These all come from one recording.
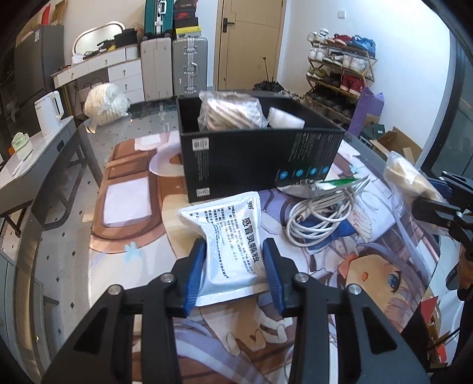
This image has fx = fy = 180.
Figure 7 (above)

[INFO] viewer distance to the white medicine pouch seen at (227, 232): 0.126 m
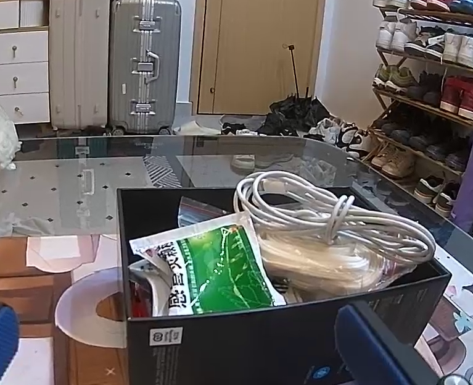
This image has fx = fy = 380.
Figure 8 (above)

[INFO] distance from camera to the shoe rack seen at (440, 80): 1.540 m
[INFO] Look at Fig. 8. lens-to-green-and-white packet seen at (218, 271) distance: 0.191 m
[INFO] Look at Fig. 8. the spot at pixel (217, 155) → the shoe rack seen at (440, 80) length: 1.474 m
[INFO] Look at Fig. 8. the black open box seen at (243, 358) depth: 0.162 m
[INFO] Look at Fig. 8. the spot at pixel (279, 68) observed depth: 2.566 m
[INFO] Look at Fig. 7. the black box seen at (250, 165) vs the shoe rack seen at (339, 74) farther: the shoe rack
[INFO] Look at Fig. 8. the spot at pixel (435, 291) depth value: 0.193 m
